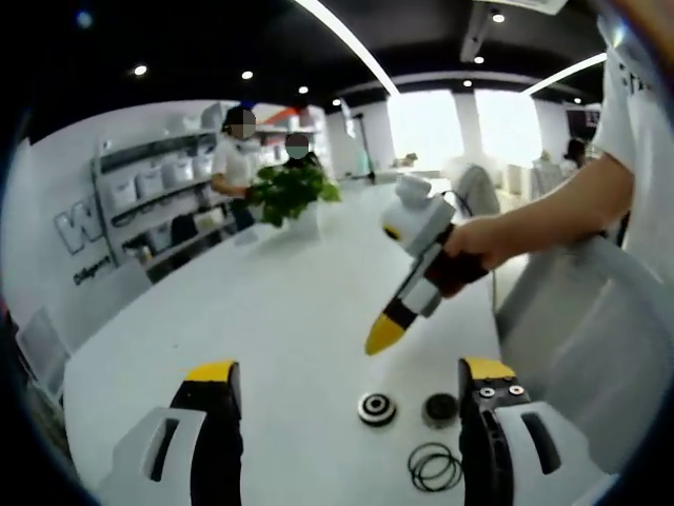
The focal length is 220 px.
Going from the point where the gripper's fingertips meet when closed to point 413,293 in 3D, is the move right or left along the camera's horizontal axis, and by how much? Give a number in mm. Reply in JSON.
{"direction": "right", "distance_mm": 62}

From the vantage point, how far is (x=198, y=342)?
37.3 cm

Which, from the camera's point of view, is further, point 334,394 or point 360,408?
point 334,394

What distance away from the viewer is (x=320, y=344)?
336 mm

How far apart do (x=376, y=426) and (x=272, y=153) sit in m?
3.64

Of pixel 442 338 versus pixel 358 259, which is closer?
pixel 442 338

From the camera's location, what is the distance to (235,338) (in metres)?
0.37

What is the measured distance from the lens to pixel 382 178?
2782 mm

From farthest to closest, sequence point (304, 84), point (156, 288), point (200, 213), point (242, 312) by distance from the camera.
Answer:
point (304, 84), point (200, 213), point (156, 288), point (242, 312)

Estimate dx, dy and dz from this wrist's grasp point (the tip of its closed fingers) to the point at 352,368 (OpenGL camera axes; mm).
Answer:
(8, -92, -165)

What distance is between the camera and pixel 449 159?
415.2 centimetres

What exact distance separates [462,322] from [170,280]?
3.355 feet

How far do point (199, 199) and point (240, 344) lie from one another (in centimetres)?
269.3

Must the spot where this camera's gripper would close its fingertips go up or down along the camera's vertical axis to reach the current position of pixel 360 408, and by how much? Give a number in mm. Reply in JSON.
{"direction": "down", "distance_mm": 104}

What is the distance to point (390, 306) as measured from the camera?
0.740 feet

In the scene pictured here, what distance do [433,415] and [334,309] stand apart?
270 mm

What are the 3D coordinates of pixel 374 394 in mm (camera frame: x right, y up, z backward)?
(34, -152, -216)

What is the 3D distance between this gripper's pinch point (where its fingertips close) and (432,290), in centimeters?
11.9

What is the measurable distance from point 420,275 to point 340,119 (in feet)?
17.27

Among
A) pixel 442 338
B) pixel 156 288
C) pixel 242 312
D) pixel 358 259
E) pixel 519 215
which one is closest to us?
pixel 519 215

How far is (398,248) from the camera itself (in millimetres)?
608

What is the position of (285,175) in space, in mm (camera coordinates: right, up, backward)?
(-214, 305, -764)

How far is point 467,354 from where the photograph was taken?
0.829 ft

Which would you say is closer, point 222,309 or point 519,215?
point 519,215

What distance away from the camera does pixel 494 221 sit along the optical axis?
7.83 inches

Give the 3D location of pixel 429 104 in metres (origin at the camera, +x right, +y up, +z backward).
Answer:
(1.862, 3.368, -3.803)

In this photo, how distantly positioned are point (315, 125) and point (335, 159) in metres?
1.04
